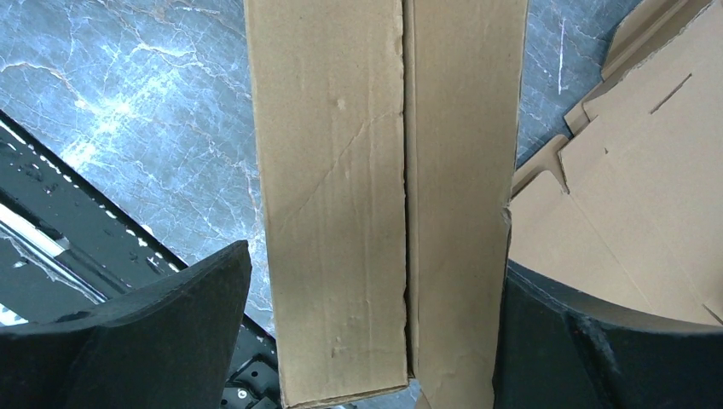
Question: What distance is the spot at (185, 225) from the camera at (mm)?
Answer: Depth: 317 millimetres.

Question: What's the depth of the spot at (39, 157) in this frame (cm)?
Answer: It's 28.4 centimetres away.

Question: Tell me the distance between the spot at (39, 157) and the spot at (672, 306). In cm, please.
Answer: Best guess: 66.7 centimetres.

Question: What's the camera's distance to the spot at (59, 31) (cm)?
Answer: Roughly 27.0 centimetres from the viewpoint.

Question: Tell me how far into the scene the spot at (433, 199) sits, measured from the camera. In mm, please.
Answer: Approximately 102 millimetres.

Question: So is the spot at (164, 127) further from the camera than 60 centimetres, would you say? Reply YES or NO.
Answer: NO

